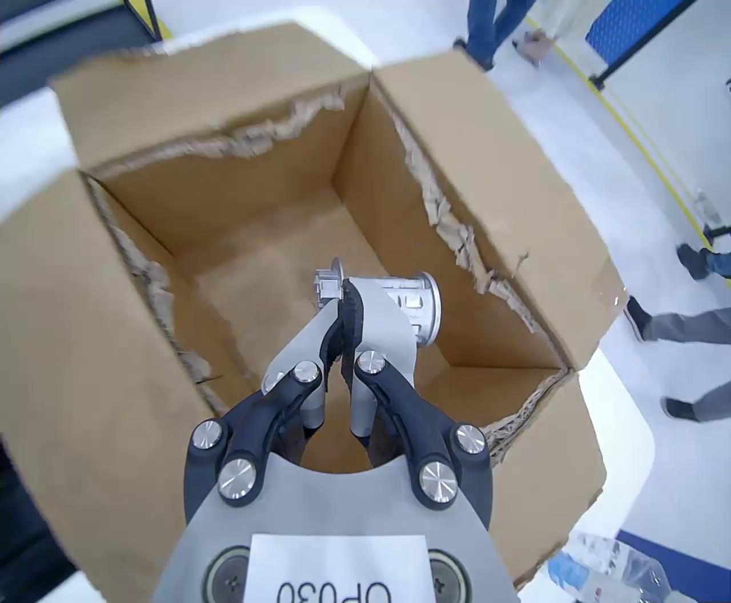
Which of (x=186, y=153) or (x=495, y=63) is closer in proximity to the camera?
(x=186, y=153)

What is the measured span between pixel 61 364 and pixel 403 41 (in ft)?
6.45

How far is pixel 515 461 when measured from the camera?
0.639 ft

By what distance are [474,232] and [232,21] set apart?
1.76 meters

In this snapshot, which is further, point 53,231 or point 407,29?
point 407,29

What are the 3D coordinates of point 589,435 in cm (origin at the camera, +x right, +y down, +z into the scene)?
(20.1, 12.0, 21.5)

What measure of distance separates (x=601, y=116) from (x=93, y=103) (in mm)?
2757

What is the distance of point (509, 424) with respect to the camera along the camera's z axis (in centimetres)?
20.9

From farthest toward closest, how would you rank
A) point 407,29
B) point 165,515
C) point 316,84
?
point 407,29, point 316,84, point 165,515

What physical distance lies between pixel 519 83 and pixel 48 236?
228.7 centimetres

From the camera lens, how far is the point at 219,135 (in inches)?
7.69

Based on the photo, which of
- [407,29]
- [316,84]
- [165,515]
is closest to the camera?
[165,515]

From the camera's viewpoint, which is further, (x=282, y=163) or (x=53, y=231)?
(x=282, y=163)

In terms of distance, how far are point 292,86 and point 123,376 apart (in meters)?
0.23

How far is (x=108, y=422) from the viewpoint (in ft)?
0.48

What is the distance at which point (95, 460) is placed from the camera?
143mm

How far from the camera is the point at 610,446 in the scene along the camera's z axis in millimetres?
412

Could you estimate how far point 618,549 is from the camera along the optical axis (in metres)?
0.27

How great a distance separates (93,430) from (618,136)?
288.0cm

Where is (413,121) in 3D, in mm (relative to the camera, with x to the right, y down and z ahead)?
(52, -145, 227)

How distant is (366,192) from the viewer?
0.31 meters

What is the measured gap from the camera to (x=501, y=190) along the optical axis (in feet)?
0.75

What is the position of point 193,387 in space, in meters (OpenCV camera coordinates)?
(-0.092, 0.054, 0.158)
